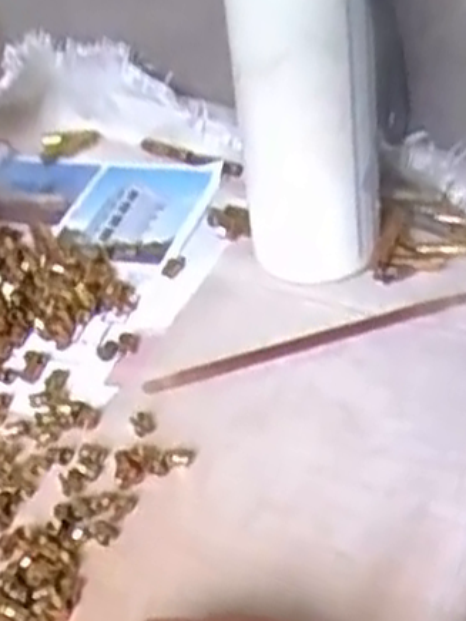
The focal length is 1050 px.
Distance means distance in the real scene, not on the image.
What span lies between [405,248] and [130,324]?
6.58 inches

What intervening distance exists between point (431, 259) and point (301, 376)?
123 mm

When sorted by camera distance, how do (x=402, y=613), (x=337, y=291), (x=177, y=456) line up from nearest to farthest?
(x=402, y=613)
(x=177, y=456)
(x=337, y=291)

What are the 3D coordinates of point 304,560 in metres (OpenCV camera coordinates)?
(0.032, 0.111, 0.459)

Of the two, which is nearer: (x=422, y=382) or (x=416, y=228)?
(x=422, y=382)

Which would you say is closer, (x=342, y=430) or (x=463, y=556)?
(x=463, y=556)

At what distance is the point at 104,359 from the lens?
23.20 inches

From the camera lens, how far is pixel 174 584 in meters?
0.463

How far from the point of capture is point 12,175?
2.449 ft

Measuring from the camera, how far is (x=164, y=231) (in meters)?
0.668

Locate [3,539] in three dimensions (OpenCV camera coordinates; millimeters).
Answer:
(-107, 107, 492)

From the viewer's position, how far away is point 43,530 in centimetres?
49.3

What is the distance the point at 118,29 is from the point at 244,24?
0.195 m

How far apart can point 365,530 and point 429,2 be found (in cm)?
31.5

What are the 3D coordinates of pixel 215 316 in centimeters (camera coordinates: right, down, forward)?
(-1.0, 0.4, 61.0)

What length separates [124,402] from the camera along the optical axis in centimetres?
55.7

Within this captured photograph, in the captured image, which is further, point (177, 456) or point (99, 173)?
point (99, 173)

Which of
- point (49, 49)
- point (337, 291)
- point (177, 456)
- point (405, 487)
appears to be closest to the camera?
point (405, 487)

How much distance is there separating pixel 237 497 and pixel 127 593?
71 millimetres

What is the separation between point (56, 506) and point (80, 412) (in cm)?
6.5

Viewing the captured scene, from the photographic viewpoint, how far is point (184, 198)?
694 mm

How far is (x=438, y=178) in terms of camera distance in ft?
2.012

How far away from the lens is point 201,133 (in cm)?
69.2
